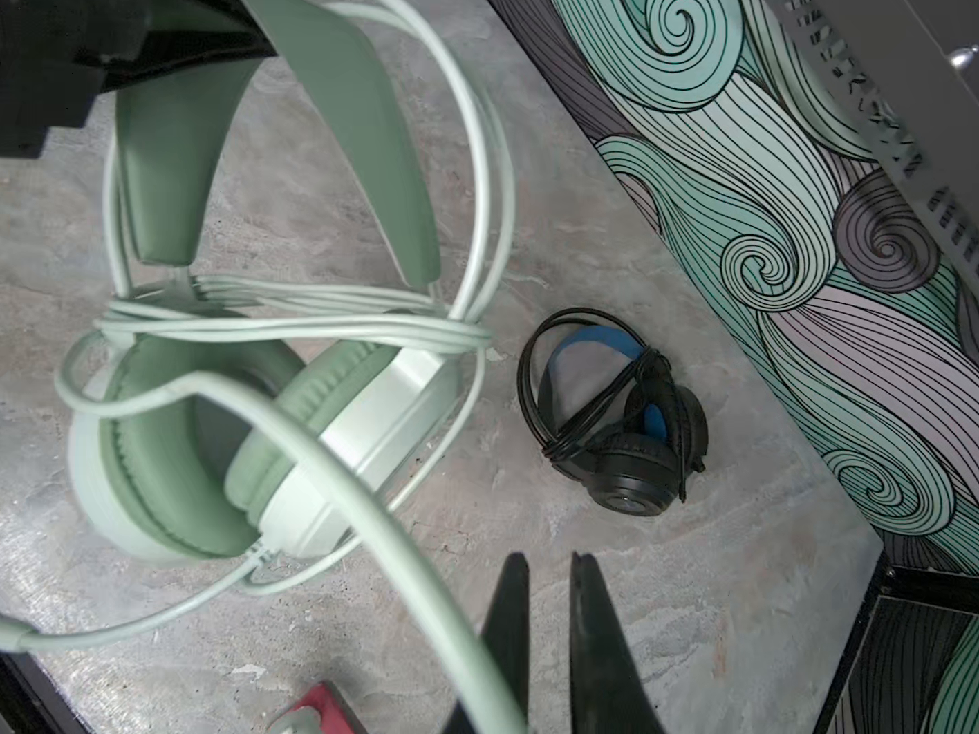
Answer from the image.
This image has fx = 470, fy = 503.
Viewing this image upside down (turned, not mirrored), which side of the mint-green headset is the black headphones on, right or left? left
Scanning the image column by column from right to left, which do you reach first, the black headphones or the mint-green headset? the black headphones
